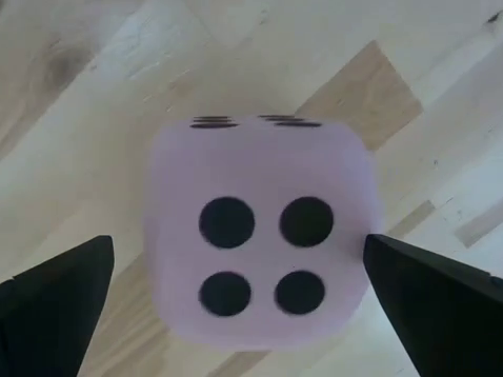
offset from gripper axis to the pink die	right by 6 mm, up by 13 mm
